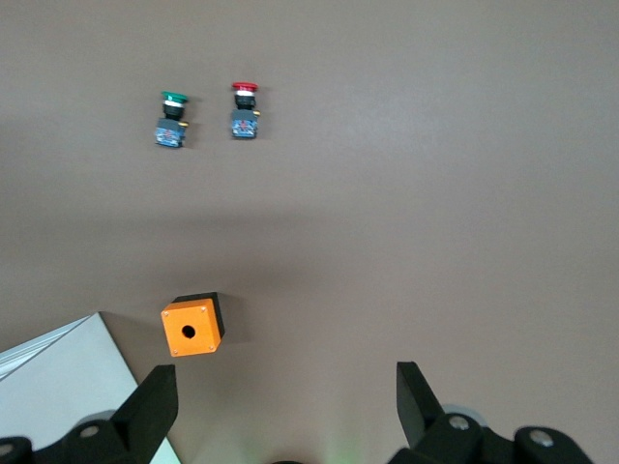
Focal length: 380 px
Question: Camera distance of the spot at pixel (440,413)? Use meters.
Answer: 0.115 meters

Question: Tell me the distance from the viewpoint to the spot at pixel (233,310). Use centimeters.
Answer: 64.1 centimeters

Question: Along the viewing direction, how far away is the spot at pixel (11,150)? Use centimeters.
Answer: 59.6 centimeters

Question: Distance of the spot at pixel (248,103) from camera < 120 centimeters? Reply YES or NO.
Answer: YES

